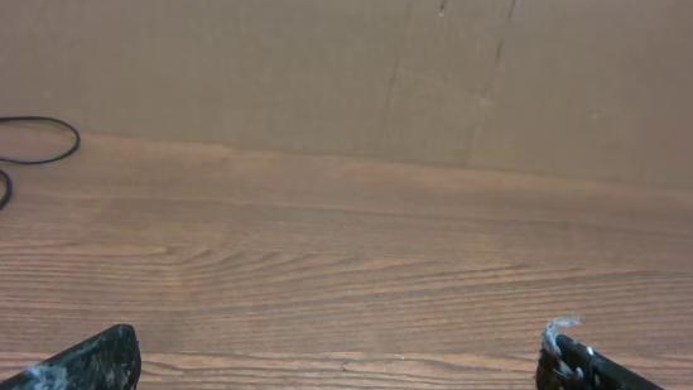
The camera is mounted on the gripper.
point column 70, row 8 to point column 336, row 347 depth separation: 0.20 m
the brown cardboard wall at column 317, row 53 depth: 0.56 m
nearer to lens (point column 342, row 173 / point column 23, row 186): point column 23, row 186
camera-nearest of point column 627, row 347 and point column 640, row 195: point column 627, row 347
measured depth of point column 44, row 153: 0.50 m
